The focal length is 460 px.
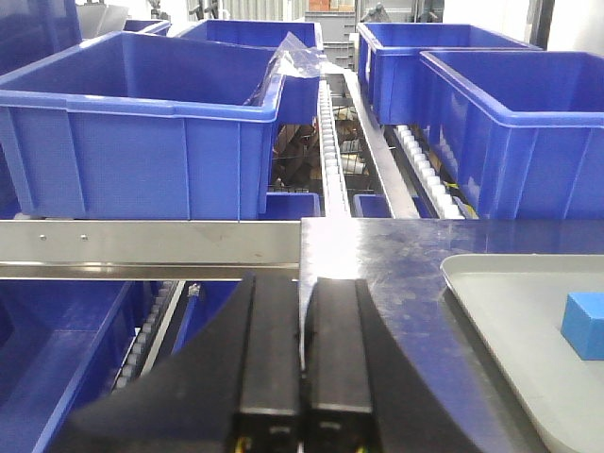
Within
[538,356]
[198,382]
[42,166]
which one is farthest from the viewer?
[42,166]

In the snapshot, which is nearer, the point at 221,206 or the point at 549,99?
the point at 221,206

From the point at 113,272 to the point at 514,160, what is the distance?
0.53m

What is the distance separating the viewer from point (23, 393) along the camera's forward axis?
1.01 m

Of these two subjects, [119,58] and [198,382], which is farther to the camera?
[119,58]

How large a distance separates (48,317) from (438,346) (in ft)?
3.65

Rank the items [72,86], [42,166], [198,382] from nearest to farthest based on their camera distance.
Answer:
[198,382] < [42,166] < [72,86]

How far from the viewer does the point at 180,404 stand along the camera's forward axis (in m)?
0.07

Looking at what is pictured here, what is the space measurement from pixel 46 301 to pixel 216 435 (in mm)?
1277

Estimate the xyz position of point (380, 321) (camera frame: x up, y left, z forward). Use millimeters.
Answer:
(-25, -19, 102)

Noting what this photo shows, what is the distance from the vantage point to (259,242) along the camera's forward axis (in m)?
0.60

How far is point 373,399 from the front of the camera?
2.97 inches

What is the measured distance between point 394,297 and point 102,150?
375 millimetres

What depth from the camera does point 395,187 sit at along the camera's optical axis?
2.163 ft

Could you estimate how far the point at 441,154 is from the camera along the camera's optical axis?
2.579 ft

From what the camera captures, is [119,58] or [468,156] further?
[119,58]

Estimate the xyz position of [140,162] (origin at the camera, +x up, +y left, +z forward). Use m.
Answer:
(0.052, 0.181, 0.555)

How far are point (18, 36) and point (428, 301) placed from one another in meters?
0.69

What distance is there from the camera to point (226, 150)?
549 mm

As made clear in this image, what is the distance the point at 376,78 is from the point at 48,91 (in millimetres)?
593

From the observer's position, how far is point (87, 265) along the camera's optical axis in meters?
0.62

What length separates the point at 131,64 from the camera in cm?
93.2

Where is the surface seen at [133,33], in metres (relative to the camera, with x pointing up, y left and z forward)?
(0.338, 0.310, 0.913)
